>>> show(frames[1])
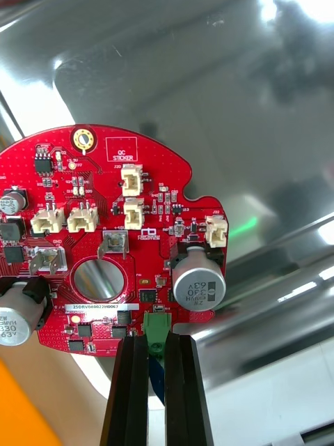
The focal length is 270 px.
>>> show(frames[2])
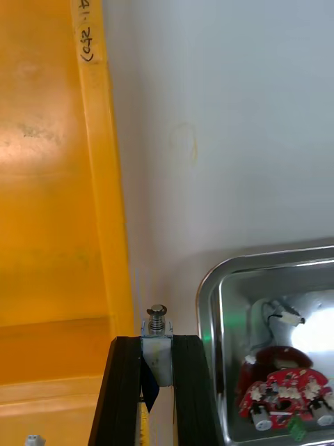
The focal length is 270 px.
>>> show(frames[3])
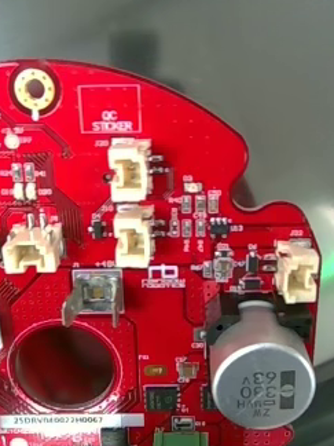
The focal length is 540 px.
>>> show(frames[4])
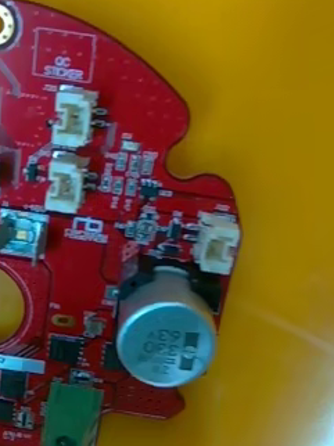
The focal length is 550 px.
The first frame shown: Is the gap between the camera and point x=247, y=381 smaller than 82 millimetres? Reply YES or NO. NO
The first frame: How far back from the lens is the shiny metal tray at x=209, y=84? 149 millimetres
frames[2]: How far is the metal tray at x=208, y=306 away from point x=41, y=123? 199 millimetres
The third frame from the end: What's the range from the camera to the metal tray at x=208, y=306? 224 millimetres
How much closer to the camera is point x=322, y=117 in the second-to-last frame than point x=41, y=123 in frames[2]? 99 millimetres
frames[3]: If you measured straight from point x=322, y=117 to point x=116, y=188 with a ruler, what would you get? 50 millimetres
